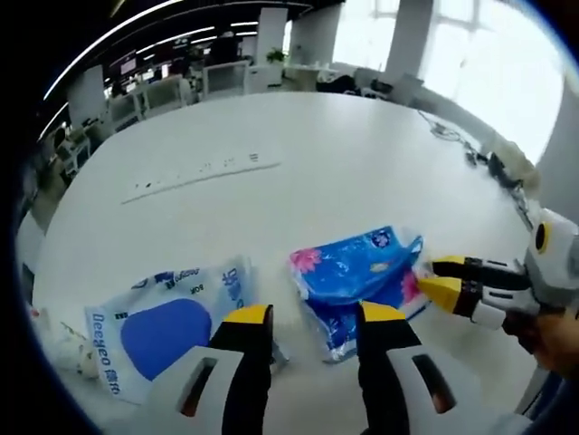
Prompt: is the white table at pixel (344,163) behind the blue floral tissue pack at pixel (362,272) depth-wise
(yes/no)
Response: Yes.

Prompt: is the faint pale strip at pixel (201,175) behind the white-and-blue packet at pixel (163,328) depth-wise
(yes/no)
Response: Yes.

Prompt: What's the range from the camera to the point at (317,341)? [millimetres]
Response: 140

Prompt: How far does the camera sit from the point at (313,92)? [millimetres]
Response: 724

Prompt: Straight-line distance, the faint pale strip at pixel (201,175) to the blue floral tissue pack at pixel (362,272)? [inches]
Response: 10.6

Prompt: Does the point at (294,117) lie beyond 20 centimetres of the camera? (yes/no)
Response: Yes.

